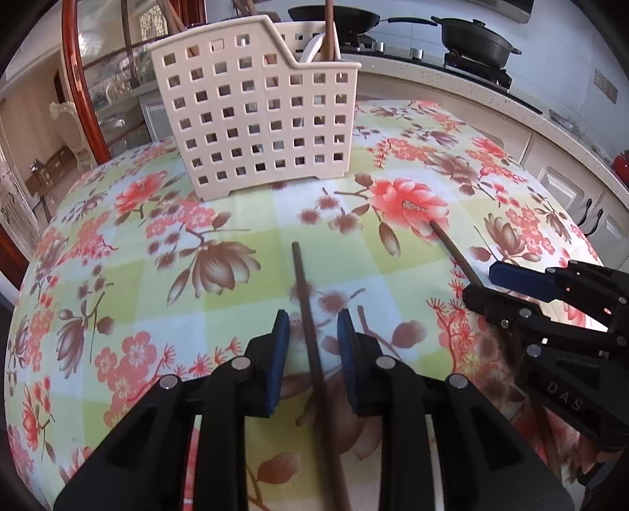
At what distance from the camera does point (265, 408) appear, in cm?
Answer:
The depth is 6.6 centimeters.
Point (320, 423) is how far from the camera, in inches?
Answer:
Point (320, 423) sits about 3.9 inches away.
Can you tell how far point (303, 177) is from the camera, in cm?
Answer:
21.9 centimeters.
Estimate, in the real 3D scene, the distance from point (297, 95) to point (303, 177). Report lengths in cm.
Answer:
8.3 centimeters or so.
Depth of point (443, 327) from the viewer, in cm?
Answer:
Its depth is about 12.7 centimeters.
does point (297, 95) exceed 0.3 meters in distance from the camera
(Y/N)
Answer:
N
